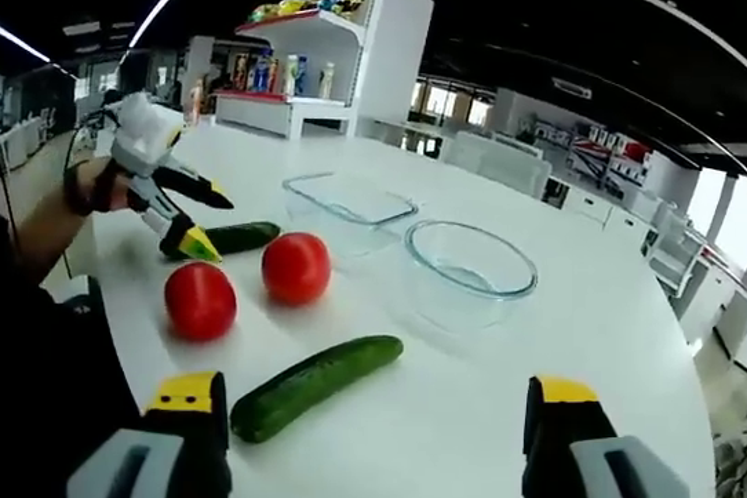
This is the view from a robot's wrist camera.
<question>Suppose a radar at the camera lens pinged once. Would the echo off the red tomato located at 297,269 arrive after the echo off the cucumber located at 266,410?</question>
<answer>Yes</answer>
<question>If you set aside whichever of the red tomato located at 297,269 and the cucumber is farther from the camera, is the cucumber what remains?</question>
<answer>Yes</answer>
